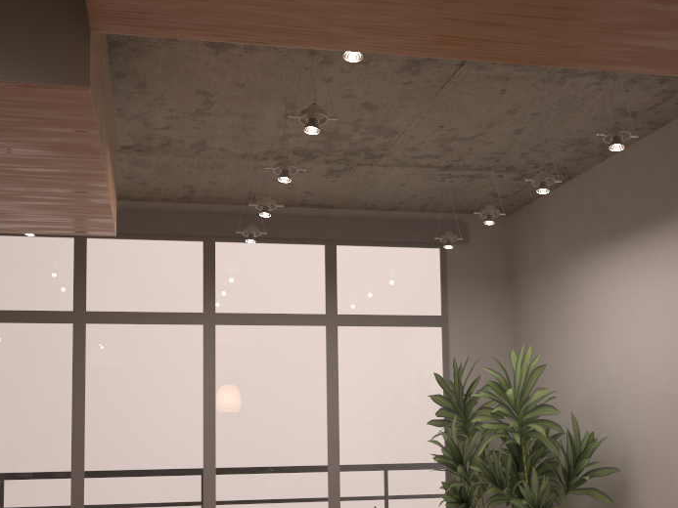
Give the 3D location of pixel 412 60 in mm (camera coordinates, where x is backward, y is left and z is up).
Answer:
(-4460, -367, 965)

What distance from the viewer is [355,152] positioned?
592cm

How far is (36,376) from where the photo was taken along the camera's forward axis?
21.8 ft

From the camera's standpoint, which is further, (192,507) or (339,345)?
(339,345)

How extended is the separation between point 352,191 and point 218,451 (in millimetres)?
2339

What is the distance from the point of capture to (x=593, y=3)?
2.60 m

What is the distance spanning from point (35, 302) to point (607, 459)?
445cm

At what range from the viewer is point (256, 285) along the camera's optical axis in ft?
23.4

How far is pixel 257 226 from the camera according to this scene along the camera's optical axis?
23.6ft

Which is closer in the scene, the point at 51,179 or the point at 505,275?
the point at 51,179

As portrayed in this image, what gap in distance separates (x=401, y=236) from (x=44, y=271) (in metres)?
2.95

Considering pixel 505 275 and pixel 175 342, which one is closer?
pixel 175 342

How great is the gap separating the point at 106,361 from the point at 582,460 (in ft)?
12.1

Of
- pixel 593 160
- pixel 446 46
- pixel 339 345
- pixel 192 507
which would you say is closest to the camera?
pixel 446 46

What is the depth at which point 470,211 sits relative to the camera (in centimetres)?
759

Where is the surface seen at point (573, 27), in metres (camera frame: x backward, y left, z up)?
(-2.75, -0.72, 0.69)

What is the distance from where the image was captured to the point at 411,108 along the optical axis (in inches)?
202

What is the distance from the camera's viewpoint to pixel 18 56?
8.70 feet

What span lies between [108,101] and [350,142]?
2.16 m

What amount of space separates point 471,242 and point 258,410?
7.79 feet

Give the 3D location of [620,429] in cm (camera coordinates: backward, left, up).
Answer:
(-577, -190, -118)

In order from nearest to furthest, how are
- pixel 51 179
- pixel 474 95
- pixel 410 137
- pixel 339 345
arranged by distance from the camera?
pixel 51 179, pixel 474 95, pixel 410 137, pixel 339 345

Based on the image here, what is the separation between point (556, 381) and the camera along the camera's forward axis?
22.0ft
